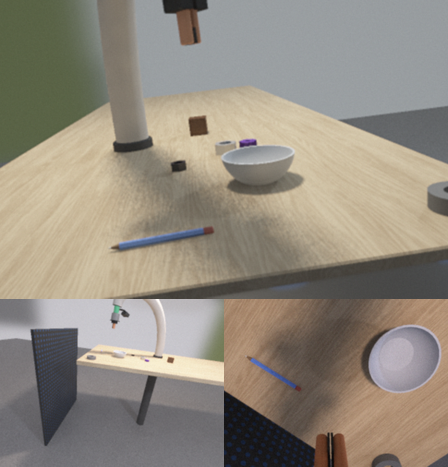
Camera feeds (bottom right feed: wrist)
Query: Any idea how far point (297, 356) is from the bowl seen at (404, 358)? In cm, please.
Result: 18.4
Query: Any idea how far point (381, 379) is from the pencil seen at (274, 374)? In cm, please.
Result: 18.6
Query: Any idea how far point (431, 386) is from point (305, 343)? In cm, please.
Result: 24.2
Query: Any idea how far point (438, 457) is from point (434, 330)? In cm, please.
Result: 28.9
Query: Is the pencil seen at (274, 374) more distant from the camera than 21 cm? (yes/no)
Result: Yes
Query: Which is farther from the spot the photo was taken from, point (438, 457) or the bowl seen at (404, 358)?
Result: point (438, 457)
